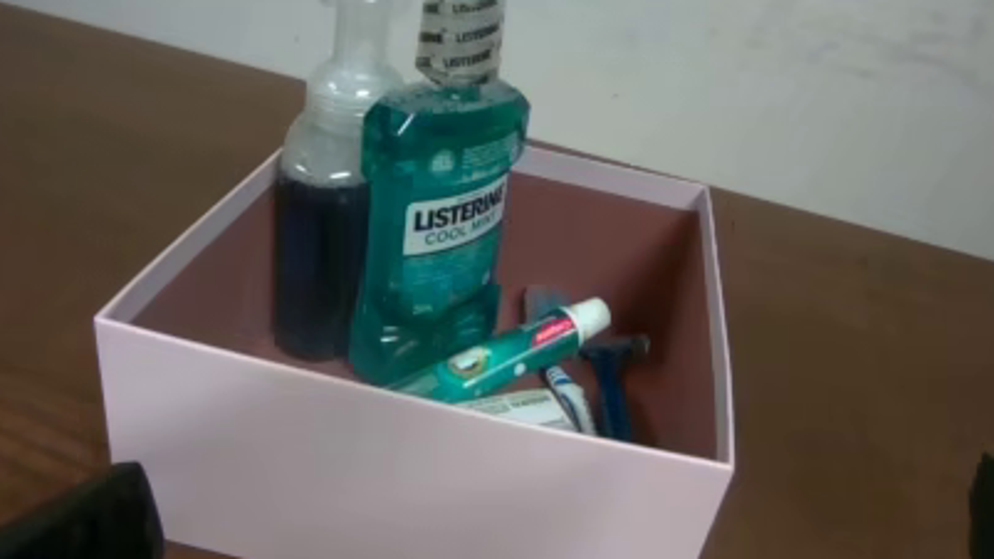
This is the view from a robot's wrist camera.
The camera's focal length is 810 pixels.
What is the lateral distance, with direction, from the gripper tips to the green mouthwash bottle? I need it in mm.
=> left: 40
